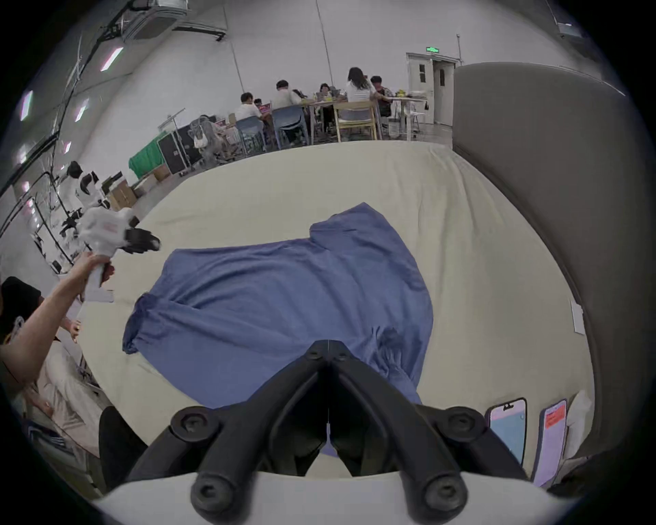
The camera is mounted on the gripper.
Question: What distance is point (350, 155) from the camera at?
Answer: 831 mm

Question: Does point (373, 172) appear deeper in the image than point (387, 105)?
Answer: no

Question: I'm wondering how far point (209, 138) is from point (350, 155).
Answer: 3296 mm

